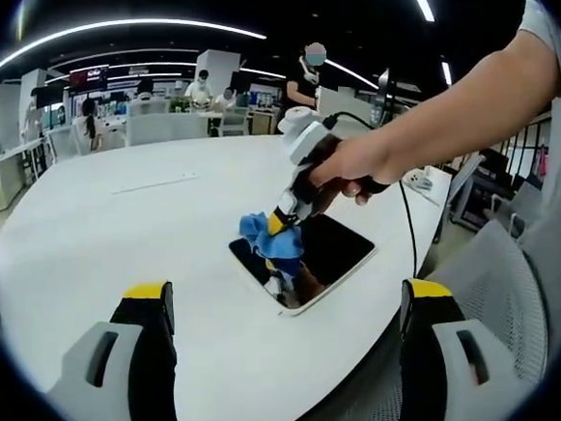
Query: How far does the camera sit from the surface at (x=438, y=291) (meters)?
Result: 0.079 m
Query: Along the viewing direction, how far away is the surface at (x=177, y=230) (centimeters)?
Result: 37.5 cm
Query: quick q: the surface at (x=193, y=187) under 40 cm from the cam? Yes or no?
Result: No
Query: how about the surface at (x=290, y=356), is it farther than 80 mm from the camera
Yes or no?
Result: Yes
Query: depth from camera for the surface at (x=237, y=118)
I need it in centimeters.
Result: 315.6 cm
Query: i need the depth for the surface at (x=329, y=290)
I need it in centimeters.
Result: 28.0 cm
